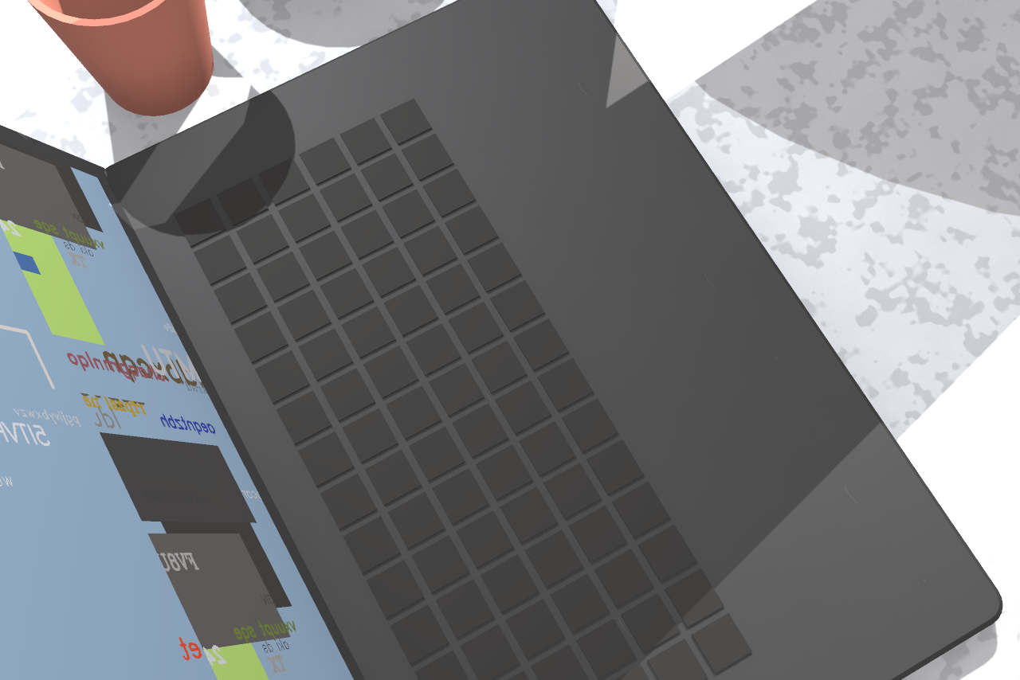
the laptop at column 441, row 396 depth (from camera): 53 centimeters.
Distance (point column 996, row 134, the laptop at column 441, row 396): 27 centimeters.
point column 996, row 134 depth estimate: 58 centimeters.
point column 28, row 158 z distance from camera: 50 centimeters.
